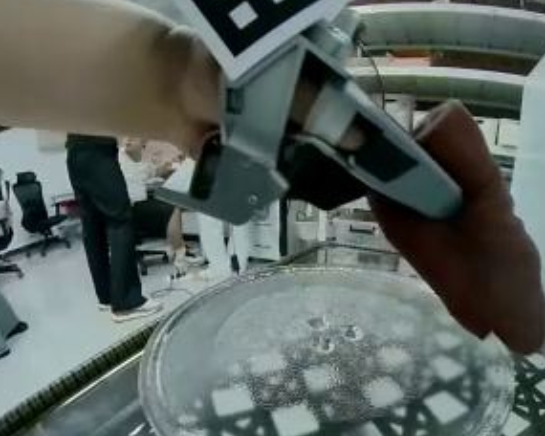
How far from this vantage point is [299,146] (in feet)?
0.527

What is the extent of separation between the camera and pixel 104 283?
180.1 centimetres

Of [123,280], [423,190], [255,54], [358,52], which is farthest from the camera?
[358,52]

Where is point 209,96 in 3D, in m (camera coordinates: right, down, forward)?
(-0.034, -0.065, 0.161)

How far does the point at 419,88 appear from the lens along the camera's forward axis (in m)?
1.879

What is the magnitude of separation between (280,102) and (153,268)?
108.20 inches

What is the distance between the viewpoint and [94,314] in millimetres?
1775

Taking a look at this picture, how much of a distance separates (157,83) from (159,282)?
2.325 metres

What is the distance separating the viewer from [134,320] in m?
1.663

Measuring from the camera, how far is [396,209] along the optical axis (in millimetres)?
176

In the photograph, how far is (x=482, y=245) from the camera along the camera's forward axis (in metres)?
0.146

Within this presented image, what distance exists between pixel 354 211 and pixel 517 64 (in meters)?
1.713

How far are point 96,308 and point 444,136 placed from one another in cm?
223.5

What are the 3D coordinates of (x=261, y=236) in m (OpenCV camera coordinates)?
(-0.101, 0.154, 2.584)

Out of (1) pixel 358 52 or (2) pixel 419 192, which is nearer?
(2) pixel 419 192

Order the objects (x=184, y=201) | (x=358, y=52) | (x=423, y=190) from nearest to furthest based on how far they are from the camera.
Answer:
(x=423, y=190) → (x=184, y=201) → (x=358, y=52)

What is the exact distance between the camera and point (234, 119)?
137 millimetres

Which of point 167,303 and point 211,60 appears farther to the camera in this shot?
point 167,303

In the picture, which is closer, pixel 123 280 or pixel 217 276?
pixel 123 280

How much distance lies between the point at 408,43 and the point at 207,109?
2.557 metres

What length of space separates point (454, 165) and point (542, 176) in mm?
132

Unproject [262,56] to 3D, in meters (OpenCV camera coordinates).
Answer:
(-0.006, -0.064, 0.118)

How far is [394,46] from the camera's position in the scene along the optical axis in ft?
7.112
